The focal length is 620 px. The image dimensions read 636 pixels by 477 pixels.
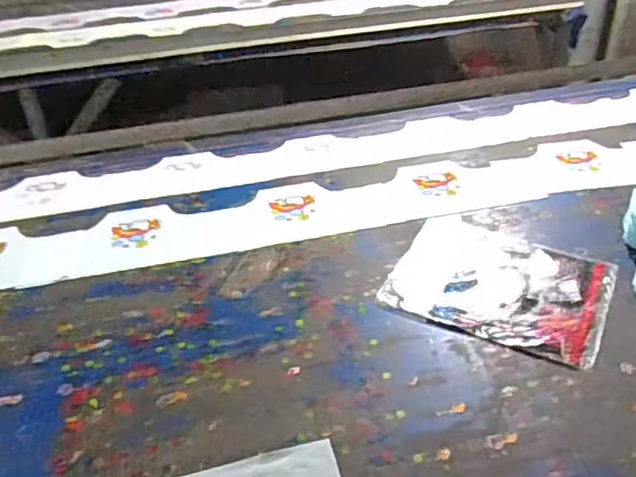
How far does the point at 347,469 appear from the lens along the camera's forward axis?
0.644m

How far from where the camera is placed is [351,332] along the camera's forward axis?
2.634 feet

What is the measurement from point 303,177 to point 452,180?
26.8 centimetres

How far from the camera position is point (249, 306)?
84.3 cm

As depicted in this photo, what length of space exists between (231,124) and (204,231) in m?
0.373

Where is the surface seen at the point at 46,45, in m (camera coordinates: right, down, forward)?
(-0.762, -0.542, 1.727)

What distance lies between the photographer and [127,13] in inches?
77.58

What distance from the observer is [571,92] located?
1.370m

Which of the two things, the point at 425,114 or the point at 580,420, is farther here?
the point at 425,114

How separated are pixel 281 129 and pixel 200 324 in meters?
0.594

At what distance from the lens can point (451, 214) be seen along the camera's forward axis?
3.281 ft

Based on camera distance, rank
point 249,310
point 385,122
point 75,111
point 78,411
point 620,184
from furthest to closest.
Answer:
point 75,111, point 385,122, point 620,184, point 249,310, point 78,411

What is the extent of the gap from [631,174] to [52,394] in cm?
94.3

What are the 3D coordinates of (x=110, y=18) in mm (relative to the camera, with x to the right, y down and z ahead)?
(-651, -693, 1922)

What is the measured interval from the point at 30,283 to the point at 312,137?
59.8cm

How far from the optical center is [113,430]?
2.330ft

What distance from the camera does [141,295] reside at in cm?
87.6

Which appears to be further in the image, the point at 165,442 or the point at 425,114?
the point at 425,114

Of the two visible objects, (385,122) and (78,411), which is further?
(385,122)

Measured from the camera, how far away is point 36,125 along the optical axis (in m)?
1.726

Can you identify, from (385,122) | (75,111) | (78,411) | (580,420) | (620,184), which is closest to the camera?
(580,420)

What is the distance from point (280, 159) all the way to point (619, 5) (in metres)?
1.929

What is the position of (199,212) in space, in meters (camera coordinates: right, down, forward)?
(-0.199, -0.046, 1.046)
